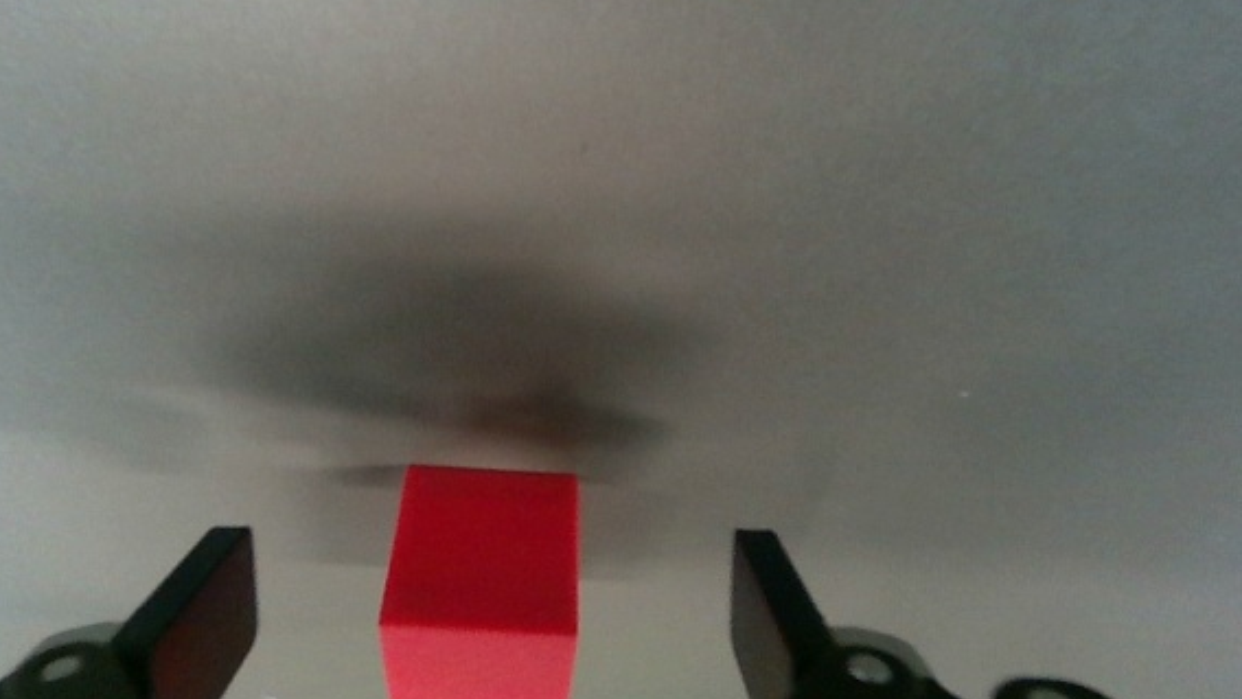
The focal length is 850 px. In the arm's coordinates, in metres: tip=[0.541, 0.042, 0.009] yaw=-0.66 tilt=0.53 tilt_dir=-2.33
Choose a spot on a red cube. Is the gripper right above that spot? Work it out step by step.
Red cube: pixel (480, 599)
Going straight down, the gripper lands at: (494, 586)
Error right in the image ≈ -0.001 m
Error up in the image ≈ 0.017 m
Image right, in the arm's axes = (cos(yaw), sin(yaw)) = (cos(-0.66), sin(-0.66)) = (0.790, -0.613)
Image up, in the arm's axes = (-sin(yaw), cos(yaw)) = (0.613, 0.790)
Move = error right * image right + error up * image up = -0.001 * (0.790, -0.613) + 0.017 * (0.613, 0.790) = (0.010, 0.014) m
Goal = tip + move = (0.541, 0.042) + (0.010, 0.014) = (0.551, 0.056) m
Distance to move = sqrt(0.010^2 + 0.014^2) = 0.017 m
Lined up (within 0.02 m)? 0.017 < 0.02, so yes
